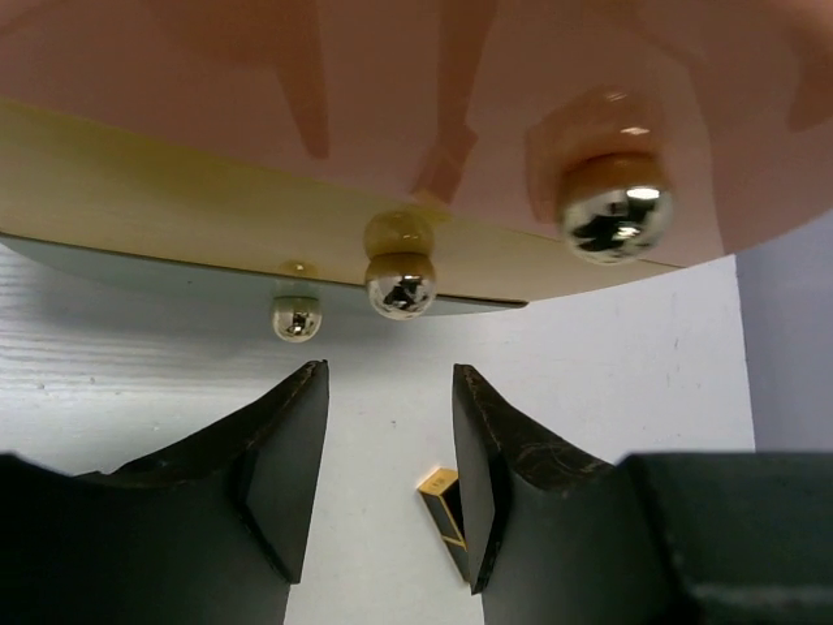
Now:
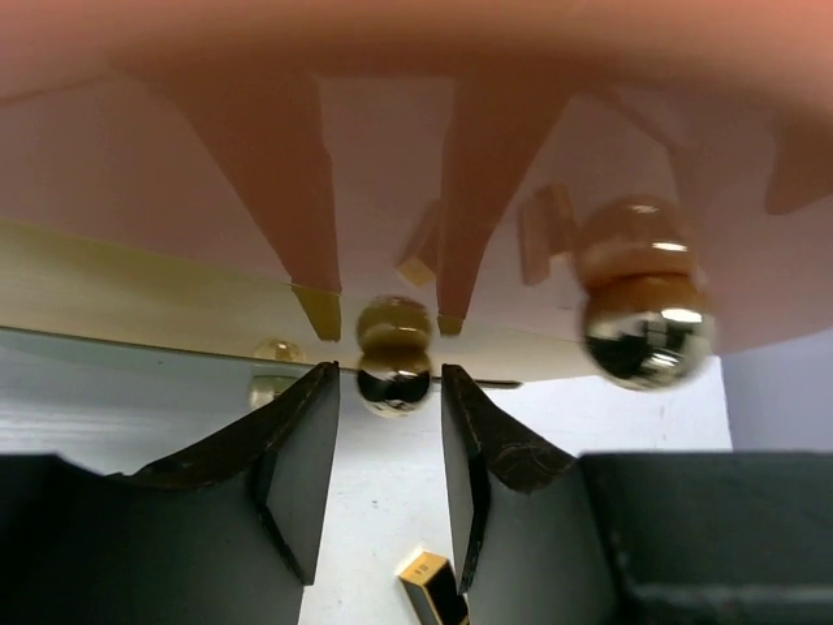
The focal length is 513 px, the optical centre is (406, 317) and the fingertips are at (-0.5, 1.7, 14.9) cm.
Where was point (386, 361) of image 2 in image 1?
[392, 265]
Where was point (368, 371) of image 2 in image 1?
[376, 278]
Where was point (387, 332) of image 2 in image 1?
[391, 241]
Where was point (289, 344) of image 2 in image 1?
[305, 264]
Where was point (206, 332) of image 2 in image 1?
[230, 246]
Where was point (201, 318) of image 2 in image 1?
[225, 231]
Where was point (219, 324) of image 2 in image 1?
[241, 237]
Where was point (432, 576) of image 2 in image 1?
[448, 486]
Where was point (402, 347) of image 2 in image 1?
[407, 252]
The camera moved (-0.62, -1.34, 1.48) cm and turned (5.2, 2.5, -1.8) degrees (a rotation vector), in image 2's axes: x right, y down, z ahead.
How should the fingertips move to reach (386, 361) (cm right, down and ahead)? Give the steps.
In image 1: (392, 265)
Lens distortion: small
Without the rotation = (392, 265) rotated by (-5.2, -2.5, 1.8) degrees = (371, 311)
Disparity in y = 311 - 361 = -50 px
Pixels from centre = 311 - 317 = -6 px
Depth = (focal length * move down - pixels from centre * move ahead) / disparity = (513 * (-1.34) - (-6) * 1.48) / (-50) = (-687.42 - (-8.88)) / (-50) = -678.54 / (-50) = 13.6 cm
Right of the camera = (x - centre x) * depth / focal length = (386 - 406) * 13.6 / 513 = -0.5 cm
Down from the camera = (y - centre y) * depth / focal length = (361 - 317) * 13.6 / 513 = 1.2 cm
Offset = (right, down, depth) - fingertips = (-0.5, 1.2, 13.6) - (-0.5, 1.7, 14.9) = (0.0, -0.5, -1.3) cm
Between the fingers? maybe
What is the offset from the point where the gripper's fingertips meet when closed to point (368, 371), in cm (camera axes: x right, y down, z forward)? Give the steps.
In image 1: (376, 278)
Lens distortion: small
Without the rotation = (376, 278) rotated by (-5.2, -2.5, 1.8) degrees = (354, 323)
Disparity in y = 323 - 371 = -48 px
Pixels from centre = 323 - 317 = 6 px
Depth = (focal length * move down - pixels from centre * move ahead) / disparity = (513 * (-1.34) - 6 * 1.48) / (-48) = (-687.42 - 8.88) / (-48) = -696.3 / (-48) = 14.5 cm
Right of the camera = (x - centre x) * depth / focal length = (368 - 406) * 14.5 / 513 = -1.1 cm
Down from the camera = (y - centre y) * depth / focal length = (371 - 317) * 14.5 / 513 = 1.5 cm
Offset = (right, down, depth) - fingertips = (-1.1, 1.5, 14.5) - (-0.5, 1.7, 14.9) = (-0.6, -0.2, -0.4) cm
Between the fingers? yes
